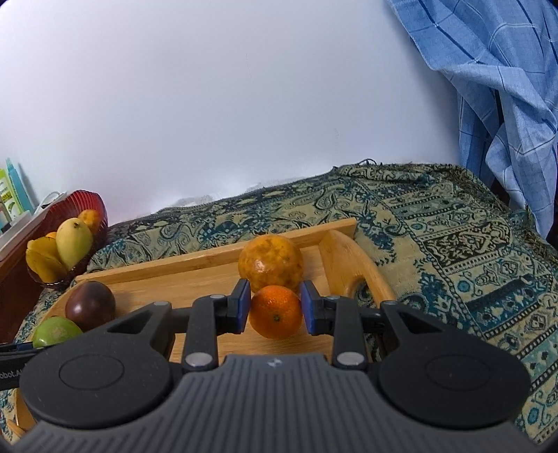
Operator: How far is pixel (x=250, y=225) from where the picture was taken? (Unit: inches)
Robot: 13.7
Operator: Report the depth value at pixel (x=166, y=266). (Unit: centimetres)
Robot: 27.1
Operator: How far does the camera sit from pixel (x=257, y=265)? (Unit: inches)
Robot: 7.6
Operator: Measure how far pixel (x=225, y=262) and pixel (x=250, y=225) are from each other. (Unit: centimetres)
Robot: 9.2
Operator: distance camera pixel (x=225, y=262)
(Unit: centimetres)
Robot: 26.6
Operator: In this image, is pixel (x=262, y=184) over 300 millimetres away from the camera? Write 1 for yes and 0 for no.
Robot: 1
